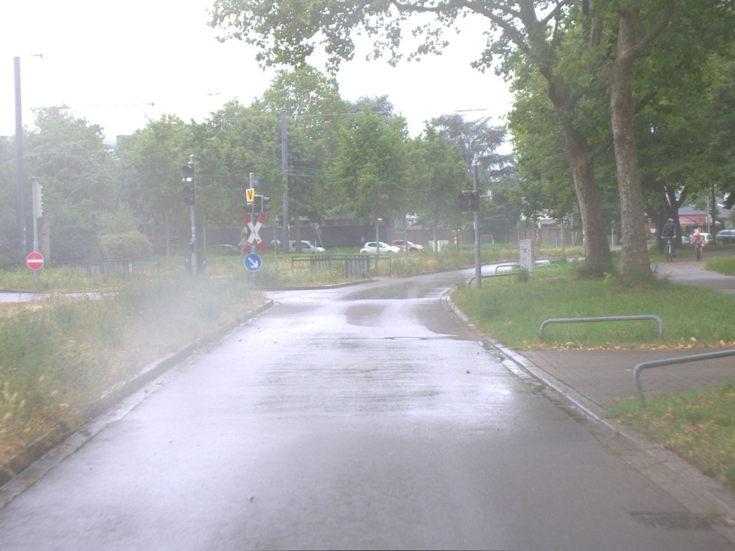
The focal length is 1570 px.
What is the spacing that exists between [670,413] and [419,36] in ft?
91.8

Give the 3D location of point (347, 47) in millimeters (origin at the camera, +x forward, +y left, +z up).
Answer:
(37252, 482, 5354)

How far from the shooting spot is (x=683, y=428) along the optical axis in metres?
12.3

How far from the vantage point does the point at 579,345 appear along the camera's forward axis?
70.8ft

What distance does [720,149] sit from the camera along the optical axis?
6962 cm

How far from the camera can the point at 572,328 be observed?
74.0 feet

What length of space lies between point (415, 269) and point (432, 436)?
178ft

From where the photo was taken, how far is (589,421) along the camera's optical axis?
44.8 ft

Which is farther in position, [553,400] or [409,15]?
[409,15]

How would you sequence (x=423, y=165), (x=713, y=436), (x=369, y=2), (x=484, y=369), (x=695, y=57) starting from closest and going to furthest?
1. (x=713, y=436)
2. (x=484, y=369)
3. (x=369, y=2)
4. (x=695, y=57)
5. (x=423, y=165)

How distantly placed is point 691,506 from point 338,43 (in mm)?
28606

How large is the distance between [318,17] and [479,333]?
10.9 m

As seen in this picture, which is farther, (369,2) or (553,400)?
(369,2)

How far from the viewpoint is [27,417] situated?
1023cm

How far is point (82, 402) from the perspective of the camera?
11954 millimetres

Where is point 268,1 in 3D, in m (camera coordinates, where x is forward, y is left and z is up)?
(35.32, 2.23, 6.11)

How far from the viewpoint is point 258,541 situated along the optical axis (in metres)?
8.11

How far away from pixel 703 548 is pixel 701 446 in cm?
305

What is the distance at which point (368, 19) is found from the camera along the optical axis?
122 feet

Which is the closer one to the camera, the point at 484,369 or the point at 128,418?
the point at 128,418

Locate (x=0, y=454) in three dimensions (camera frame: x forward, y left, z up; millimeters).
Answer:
(9921, 2309, -1119)

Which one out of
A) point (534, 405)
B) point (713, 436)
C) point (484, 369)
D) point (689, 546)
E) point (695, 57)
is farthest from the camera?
point (695, 57)

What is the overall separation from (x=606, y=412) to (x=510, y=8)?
77.5ft
